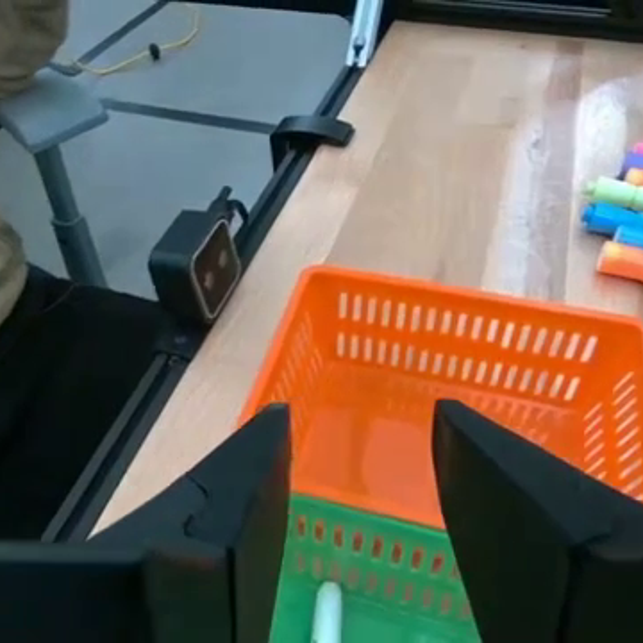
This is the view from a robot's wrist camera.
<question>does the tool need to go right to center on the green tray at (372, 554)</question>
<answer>yes</answer>
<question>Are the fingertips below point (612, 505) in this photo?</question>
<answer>No.</answer>
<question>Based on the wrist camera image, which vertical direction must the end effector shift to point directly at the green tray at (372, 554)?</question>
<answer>Camera frame says down.</answer>
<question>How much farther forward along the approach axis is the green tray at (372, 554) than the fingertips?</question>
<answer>Approx. 6.9cm.</answer>
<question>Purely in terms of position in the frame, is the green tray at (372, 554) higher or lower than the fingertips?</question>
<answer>The green tray at (372, 554) is lower in the frame.</answer>
